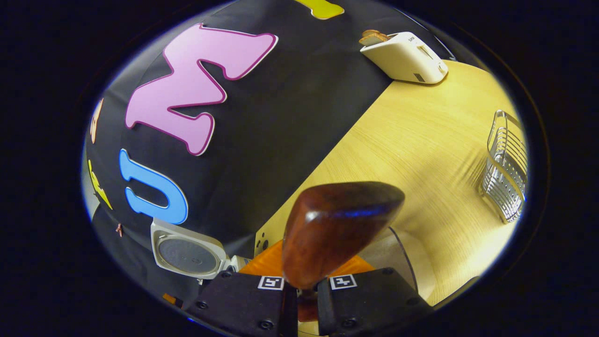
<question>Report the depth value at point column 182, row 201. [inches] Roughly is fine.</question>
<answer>14</answer>
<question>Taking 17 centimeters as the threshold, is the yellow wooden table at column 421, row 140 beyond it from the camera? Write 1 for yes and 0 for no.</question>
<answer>1</answer>
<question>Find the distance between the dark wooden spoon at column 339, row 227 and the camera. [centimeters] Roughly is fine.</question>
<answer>4</answer>
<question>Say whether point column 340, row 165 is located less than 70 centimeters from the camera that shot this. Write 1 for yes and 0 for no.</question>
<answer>1</answer>
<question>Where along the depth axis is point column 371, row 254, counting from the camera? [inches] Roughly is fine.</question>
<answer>7</answer>
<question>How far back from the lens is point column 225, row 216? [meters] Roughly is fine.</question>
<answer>0.47</answer>
